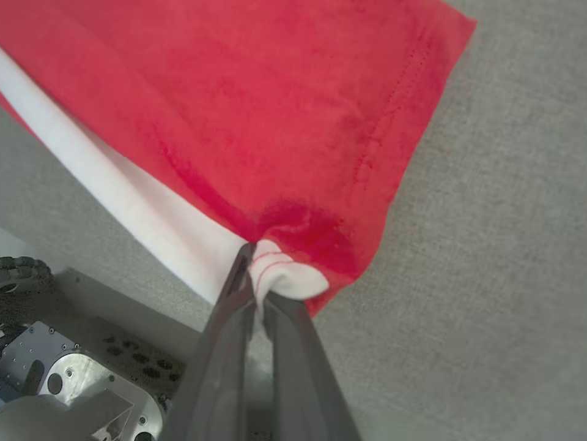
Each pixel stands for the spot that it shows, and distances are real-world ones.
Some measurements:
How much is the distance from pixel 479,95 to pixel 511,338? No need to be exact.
11 cm

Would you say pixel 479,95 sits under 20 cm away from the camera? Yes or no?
Yes

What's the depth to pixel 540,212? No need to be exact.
14 cm

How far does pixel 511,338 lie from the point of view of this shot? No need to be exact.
14 cm

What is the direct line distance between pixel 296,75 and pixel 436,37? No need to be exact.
6 cm

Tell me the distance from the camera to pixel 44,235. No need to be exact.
17 cm

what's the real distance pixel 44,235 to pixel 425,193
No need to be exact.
21 cm

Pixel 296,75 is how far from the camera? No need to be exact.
15 cm

